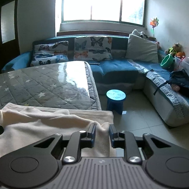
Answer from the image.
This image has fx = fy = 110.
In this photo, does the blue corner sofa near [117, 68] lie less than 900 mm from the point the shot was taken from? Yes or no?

No.

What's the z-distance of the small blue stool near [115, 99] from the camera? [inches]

Approximately 41.5 in.

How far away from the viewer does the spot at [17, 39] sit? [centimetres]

Approximately 156.6 cm.

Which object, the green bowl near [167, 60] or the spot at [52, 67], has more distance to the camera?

The green bowl near [167, 60].

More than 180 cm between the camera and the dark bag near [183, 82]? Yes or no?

No.

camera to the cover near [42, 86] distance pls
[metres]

Approximately 0.342 m.

